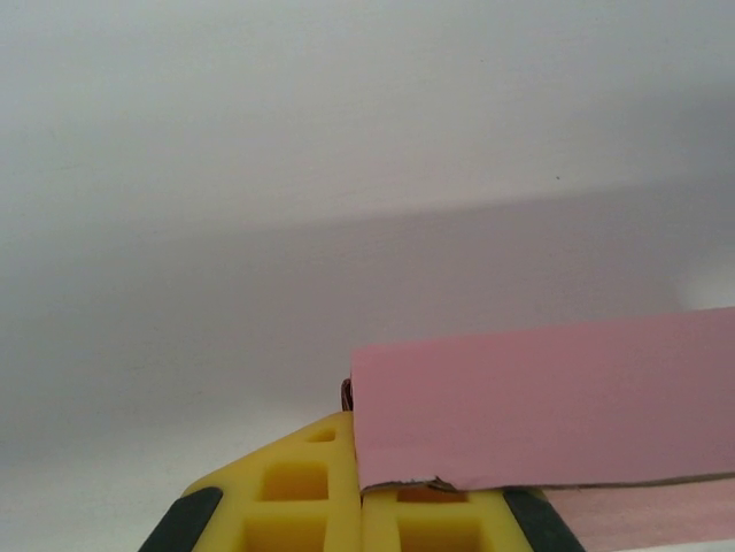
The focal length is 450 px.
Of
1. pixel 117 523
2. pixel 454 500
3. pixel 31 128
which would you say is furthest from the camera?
pixel 31 128

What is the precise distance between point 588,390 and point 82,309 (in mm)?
197

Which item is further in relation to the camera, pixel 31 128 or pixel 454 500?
pixel 31 128

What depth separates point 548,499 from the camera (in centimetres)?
6.7

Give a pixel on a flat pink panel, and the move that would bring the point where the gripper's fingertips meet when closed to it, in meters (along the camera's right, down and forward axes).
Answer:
(540, 403), offset (0.027, -0.014, -0.020)

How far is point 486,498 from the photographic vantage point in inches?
2.44

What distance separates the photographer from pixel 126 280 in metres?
0.194

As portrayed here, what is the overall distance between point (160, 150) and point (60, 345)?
0.312ft

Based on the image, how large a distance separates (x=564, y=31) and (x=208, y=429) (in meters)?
0.243

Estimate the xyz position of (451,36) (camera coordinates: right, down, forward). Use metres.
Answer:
(0.042, -0.114, 0.214)

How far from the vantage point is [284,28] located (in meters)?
0.214

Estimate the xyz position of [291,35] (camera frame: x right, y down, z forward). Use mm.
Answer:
(-34, -114, 213)

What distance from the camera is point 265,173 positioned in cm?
20.2

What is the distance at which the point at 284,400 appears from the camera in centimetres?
18.7

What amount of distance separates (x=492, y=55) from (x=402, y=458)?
20.3cm

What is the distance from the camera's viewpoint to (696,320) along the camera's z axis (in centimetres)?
8.5

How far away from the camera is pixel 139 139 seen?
20.4cm

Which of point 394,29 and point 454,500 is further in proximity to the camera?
point 394,29
